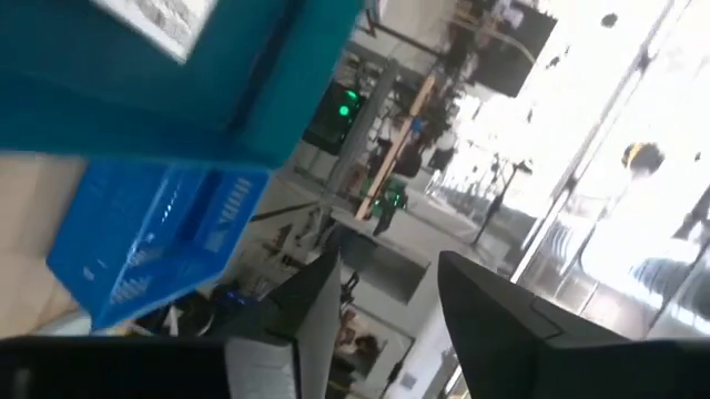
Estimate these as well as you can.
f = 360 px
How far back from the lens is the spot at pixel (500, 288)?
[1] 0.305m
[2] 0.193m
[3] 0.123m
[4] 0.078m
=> [4]
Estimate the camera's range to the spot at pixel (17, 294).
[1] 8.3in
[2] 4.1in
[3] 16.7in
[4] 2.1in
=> [1]
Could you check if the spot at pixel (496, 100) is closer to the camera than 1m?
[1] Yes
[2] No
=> [2]
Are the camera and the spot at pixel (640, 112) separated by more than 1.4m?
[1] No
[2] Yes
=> [2]
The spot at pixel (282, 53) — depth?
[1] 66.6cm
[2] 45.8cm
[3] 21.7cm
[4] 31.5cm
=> [4]
